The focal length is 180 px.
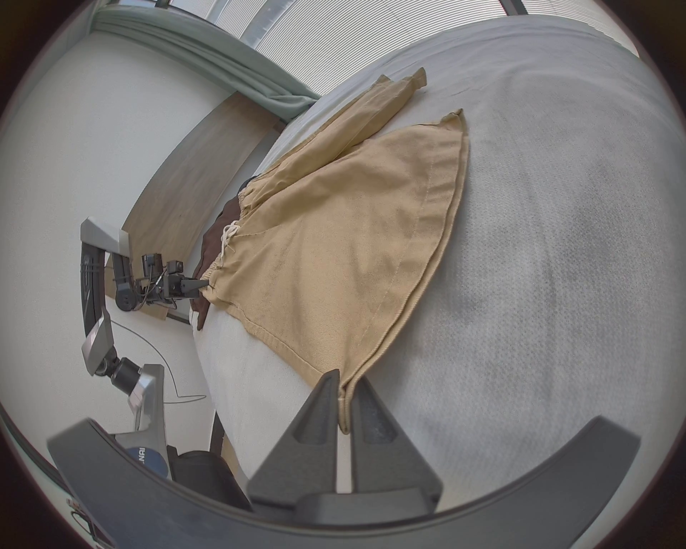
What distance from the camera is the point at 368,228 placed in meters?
0.133

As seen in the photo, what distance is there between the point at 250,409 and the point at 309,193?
245 millimetres

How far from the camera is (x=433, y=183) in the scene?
0.103 metres

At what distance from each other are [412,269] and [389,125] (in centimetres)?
19.8

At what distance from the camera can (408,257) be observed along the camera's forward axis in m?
0.099

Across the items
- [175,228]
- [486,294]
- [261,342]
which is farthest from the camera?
[175,228]

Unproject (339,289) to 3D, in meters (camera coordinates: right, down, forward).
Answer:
(-0.002, 0.010, 0.130)

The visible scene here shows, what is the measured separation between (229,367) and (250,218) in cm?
24.6

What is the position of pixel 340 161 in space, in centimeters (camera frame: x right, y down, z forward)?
(-0.2, -11.7, 17.3)

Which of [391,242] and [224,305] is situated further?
[224,305]

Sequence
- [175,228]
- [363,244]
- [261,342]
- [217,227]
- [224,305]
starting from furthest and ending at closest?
[175,228] > [217,227] > [224,305] > [261,342] > [363,244]

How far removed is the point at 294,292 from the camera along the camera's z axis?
16.2 centimetres

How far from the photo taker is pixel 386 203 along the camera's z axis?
0.129 meters

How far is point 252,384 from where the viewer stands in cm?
16.9

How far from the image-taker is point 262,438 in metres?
0.128

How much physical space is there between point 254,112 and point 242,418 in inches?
62.03

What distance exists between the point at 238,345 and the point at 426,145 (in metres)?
0.302

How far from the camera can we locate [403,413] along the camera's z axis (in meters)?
0.074

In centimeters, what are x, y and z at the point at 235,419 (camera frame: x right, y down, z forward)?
(-12.9, 17.4, 16.8)

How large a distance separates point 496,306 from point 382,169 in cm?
12.5

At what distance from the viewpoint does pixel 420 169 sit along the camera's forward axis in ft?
0.369

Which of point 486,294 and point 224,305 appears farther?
point 224,305

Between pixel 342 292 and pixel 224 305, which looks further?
pixel 224 305
